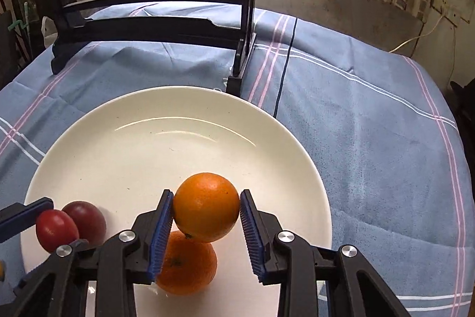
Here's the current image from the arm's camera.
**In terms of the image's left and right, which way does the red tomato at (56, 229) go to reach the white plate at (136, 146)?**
right

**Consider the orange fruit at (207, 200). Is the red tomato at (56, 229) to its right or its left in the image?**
left

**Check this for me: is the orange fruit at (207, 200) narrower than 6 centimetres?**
yes

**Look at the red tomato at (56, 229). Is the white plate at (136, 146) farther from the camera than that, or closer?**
farther

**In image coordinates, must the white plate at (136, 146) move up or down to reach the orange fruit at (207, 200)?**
down

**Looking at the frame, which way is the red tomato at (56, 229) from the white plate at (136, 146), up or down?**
down

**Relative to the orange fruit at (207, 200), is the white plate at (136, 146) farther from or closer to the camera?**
farther

